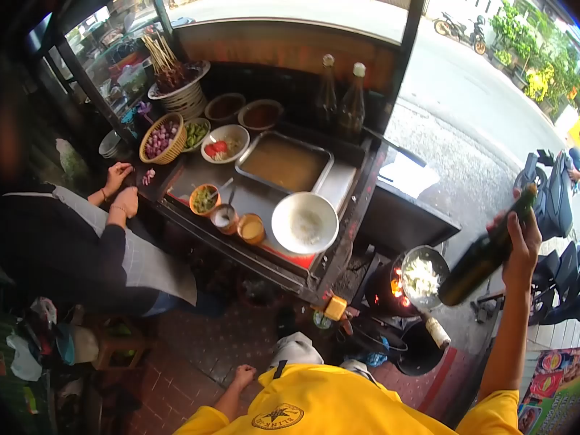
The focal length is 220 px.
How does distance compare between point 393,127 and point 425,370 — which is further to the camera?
point 393,127

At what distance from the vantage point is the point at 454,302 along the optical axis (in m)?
0.33

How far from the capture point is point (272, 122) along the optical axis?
2.175ft

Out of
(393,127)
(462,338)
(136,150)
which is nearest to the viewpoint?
(136,150)

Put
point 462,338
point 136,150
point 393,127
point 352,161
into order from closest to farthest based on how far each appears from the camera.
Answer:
point 352,161 < point 136,150 < point 462,338 < point 393,127

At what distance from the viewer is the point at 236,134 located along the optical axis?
0.68 metres

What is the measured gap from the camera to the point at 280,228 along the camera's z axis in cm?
53.7

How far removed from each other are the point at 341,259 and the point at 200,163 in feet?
1.70

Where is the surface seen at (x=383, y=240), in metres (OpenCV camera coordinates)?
(0.583, 0.140, 1.302)

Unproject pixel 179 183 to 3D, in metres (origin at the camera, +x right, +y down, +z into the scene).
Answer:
(-0.364, -0.112, 0.666)

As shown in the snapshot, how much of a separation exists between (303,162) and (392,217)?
2.753 feet

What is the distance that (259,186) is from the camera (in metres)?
0.63

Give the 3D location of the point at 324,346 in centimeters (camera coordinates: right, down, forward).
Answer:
(18.4, 69.7, 104.6)

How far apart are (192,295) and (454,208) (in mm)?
1966

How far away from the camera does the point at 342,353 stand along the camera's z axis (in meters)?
0.88

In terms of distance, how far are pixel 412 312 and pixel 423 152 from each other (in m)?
1.59

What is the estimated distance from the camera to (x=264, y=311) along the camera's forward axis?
46.13 inches

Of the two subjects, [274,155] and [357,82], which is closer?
[357,82]

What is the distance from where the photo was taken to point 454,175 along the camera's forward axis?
1603 millimetres

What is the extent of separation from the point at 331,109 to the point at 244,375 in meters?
0.79

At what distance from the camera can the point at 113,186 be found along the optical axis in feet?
1.88

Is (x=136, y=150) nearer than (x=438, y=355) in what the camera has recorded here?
Yes

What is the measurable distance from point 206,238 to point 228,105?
0.47 m
